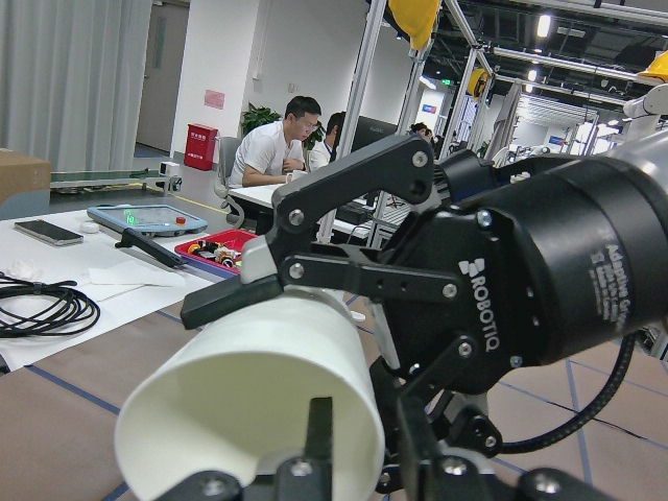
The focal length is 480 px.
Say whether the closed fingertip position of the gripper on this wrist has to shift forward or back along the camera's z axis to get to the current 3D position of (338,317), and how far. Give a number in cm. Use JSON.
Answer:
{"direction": "forward", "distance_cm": 2.4}

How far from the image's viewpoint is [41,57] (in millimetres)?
3411

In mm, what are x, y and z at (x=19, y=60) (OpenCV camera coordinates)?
(-2169, -1317, 3291)

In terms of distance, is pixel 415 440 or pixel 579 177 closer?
pixel 415 440

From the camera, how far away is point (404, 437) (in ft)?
0.46

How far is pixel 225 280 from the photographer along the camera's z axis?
18.2cm

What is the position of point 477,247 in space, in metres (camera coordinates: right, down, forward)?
(0.053, -0.002, 0.183)

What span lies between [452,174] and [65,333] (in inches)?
31.71

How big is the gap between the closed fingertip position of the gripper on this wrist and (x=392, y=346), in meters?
0.04

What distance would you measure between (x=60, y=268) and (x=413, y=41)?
140.8cm

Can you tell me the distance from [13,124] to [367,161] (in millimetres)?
4043

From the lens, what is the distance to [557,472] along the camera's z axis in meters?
0.11

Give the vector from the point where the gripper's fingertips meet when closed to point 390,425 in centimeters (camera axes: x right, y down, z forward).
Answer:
(0.9, 1.1, 3.0)

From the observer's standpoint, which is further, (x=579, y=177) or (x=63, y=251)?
(x=63, y=251)

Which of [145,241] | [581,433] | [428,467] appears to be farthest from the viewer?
[145,241]

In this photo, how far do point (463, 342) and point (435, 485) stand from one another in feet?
0.26

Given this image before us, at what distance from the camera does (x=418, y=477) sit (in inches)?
4.75

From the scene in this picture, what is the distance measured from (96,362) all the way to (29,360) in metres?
0.18

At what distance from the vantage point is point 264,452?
16.7cm

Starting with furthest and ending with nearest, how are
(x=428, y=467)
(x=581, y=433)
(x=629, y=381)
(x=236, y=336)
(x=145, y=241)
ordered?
(x=145, y=241) → (x=629, y=381) → (x=581, y=433) → (x=236, y=336) → (x=428, y=467)

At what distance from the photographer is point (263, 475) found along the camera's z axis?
0.11 meters

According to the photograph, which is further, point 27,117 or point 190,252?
point 27,117

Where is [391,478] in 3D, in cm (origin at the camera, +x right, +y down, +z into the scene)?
(2.3, 9.3, 19.9)

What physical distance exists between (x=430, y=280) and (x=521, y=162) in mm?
114

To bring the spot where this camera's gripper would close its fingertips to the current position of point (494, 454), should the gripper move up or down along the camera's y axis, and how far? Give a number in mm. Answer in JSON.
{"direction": "down", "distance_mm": 29}

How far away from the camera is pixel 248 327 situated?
153mm

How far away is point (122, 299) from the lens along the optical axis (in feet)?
3.32
